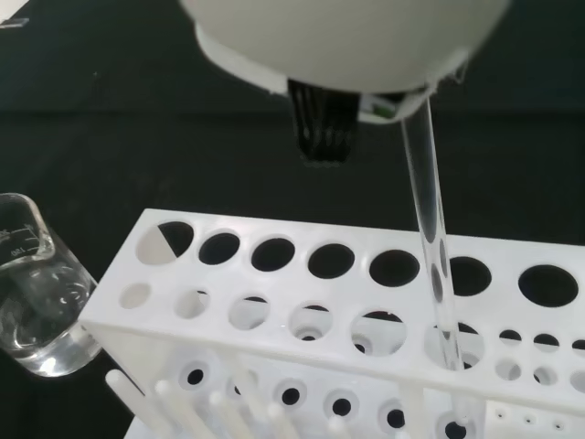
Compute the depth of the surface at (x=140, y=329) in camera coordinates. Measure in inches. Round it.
10 inches.
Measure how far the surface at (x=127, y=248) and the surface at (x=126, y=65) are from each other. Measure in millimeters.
378 millimeters.
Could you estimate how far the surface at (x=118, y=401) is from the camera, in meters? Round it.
0.33 meters.
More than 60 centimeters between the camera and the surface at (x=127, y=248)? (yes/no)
No.
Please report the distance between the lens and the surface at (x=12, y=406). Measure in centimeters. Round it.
34 centimeters.
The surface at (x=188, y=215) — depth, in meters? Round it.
0.29 meters.
